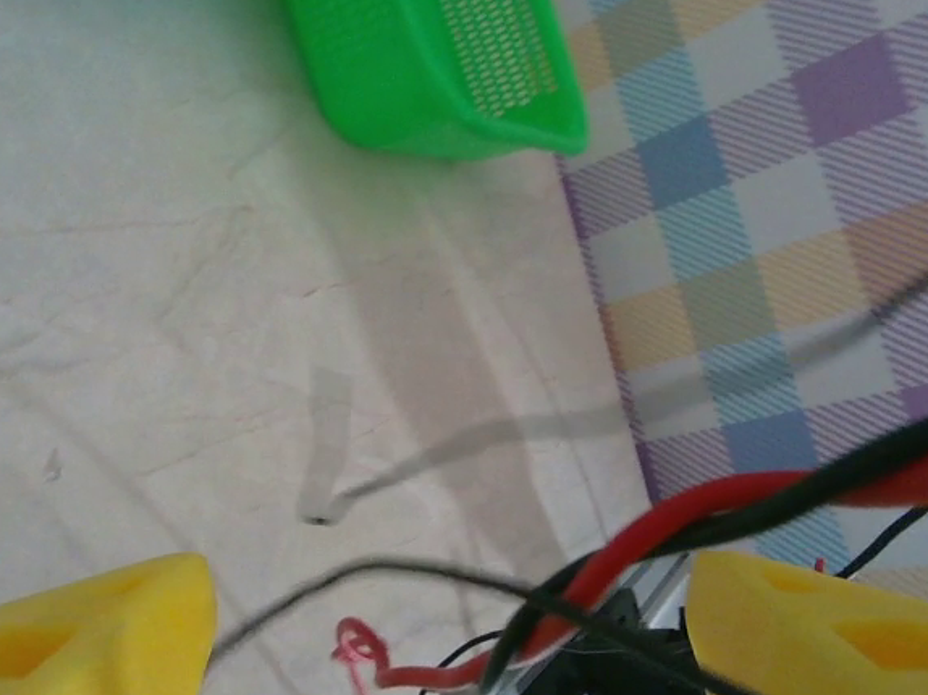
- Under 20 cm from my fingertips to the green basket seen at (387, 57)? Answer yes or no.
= no
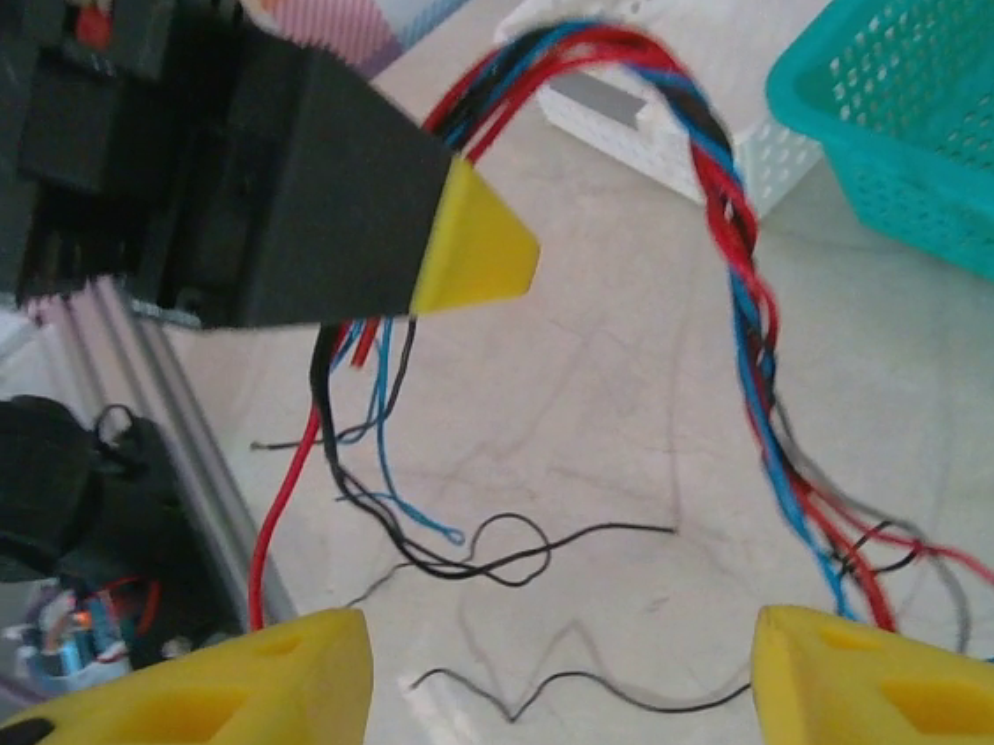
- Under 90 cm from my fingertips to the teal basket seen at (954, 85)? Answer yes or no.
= yes
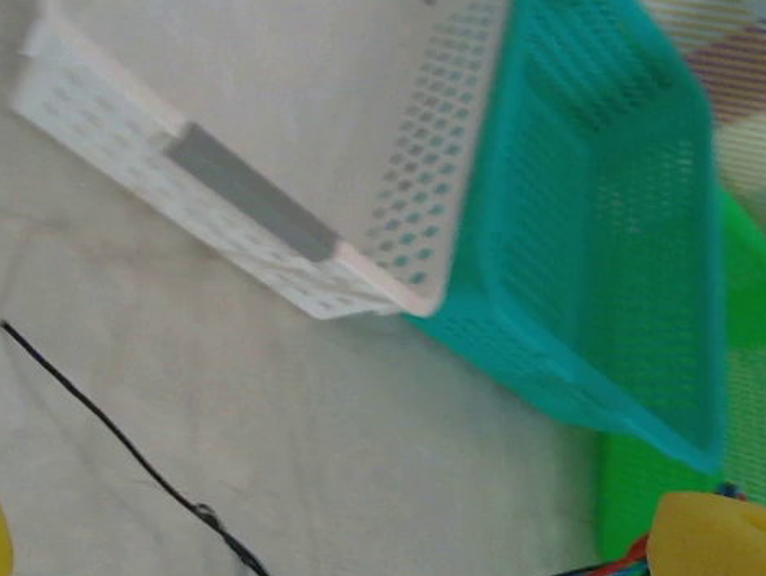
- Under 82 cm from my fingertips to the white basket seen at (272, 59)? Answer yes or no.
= yes
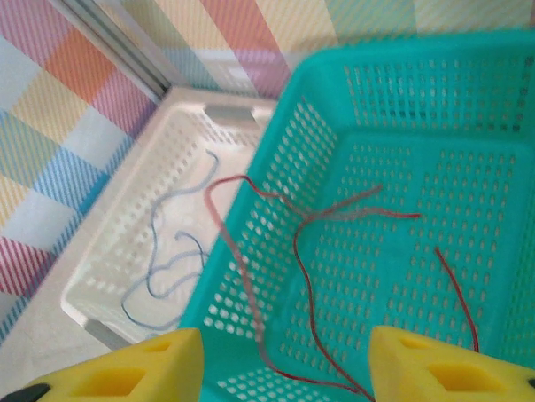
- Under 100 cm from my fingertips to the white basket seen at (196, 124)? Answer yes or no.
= yes
